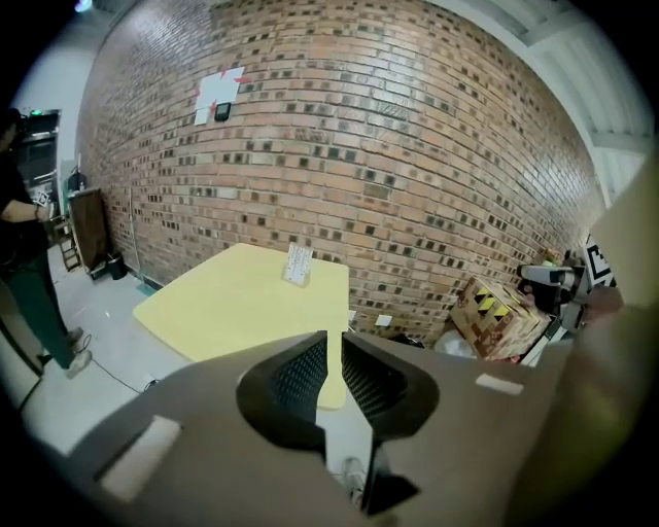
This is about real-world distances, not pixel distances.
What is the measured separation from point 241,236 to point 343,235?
0.547 m

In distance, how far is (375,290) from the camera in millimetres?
839

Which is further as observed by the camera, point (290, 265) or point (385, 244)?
point (385, 244)

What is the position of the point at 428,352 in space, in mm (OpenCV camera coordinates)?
(51, 49, 66)

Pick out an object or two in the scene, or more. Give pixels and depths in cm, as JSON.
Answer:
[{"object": "holder", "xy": [298, 264], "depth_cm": 53.7}]

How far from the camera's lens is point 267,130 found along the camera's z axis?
0.547m

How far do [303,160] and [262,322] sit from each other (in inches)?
25.26

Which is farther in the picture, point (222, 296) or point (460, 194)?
point (460, 194)

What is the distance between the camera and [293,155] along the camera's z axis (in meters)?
0.594

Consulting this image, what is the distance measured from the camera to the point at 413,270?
76.7cm

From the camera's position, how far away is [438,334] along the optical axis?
95.6 centimetres

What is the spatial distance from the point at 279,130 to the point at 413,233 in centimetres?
77.6

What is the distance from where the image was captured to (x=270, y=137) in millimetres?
561

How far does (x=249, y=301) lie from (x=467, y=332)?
1.103 metres

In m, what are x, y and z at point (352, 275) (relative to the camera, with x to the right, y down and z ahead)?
(0.116, 0.085, 0.811)

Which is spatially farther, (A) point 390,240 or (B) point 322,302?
(A) point 390,240

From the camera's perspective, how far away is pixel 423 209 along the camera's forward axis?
0.639 meters

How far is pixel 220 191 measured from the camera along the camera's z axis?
678mm
